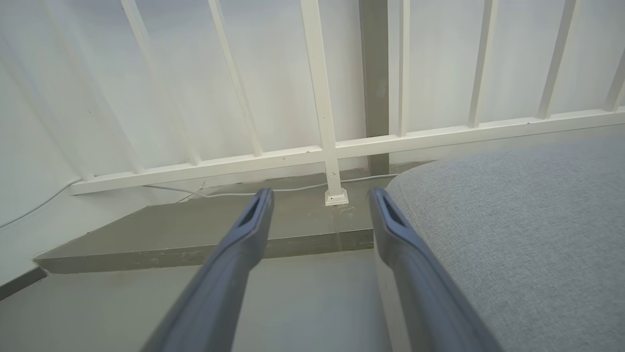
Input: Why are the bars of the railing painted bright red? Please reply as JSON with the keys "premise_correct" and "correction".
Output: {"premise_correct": false, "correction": "The railing bars are white, not bright red."}
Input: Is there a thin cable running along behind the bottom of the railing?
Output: Yes, a thin pale cable runs along there.
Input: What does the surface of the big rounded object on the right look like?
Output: It has a finely speckled, fabric-like grey surface.
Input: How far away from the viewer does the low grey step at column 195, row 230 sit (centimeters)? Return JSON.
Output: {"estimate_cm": 73.1}
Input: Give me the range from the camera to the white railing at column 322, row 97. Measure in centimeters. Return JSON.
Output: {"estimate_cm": 58.6}
